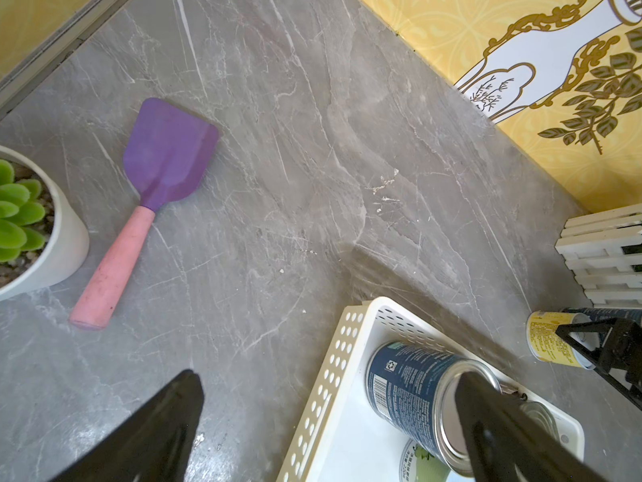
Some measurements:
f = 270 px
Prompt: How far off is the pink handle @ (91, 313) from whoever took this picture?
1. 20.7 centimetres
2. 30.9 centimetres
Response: 1.

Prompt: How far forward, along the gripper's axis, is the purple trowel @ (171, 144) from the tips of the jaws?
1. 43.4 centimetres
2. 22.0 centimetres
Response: 2.

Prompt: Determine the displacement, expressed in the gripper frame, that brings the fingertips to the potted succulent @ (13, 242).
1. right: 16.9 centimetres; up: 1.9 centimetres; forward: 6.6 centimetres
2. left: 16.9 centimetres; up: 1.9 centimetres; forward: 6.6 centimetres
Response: 2.

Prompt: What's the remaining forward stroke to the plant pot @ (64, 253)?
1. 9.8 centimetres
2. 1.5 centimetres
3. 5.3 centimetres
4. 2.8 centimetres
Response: 1.

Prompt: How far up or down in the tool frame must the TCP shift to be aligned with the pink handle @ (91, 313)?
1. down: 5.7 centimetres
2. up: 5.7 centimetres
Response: 1.

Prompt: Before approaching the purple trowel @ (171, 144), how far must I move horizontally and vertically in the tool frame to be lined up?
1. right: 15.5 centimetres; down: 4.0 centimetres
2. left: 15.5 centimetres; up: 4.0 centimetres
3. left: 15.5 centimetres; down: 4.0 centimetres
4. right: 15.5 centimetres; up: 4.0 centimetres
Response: 2.

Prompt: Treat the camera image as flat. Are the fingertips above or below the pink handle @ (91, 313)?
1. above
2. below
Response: 2.

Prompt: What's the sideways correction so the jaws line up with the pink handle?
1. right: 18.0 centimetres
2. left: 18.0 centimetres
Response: 2.

